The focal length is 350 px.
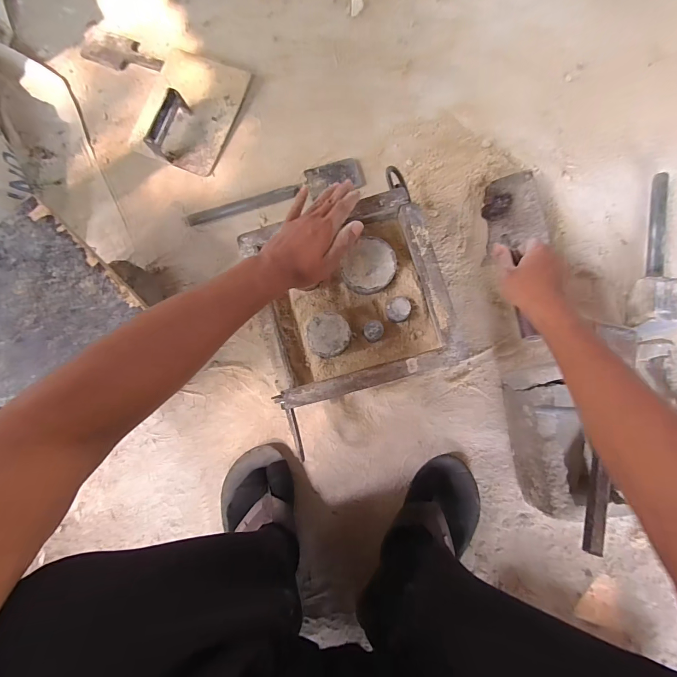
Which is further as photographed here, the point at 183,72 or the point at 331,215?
the point at 183,72

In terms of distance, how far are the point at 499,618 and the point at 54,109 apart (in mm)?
981

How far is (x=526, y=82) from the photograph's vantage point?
24.03 inches

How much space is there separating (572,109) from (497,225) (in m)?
0.267

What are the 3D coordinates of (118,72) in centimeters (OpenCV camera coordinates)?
(-40.9, -49.4, 64.6)

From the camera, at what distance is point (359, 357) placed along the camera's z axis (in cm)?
47.2

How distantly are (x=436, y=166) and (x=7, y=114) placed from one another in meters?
0.792

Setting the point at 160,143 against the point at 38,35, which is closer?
the point at 160,143

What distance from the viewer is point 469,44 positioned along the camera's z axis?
623 mm

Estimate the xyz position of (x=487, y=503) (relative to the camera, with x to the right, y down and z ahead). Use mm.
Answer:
(230, 254, 536)

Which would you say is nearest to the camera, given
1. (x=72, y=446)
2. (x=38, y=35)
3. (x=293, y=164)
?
(x=72, y=446)

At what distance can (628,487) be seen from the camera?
0.962ft

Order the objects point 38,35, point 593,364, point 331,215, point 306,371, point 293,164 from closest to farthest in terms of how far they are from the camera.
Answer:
point 593,364 < point 331,215 < point 306,371 < point 293,164 < point 38,35

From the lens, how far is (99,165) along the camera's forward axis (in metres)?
0.627

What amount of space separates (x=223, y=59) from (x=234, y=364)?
0.555m

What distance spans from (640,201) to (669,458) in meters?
0.495

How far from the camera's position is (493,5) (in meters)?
0.629

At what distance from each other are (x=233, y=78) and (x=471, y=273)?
0.539 metres

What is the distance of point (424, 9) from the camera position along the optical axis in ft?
2.103

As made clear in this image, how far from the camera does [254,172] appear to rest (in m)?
0.604

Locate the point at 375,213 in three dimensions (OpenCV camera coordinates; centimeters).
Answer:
(4.9, -16.9, 46.9)

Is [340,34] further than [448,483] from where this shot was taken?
Yes

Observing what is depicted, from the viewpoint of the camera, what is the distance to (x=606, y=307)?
55.5 cm
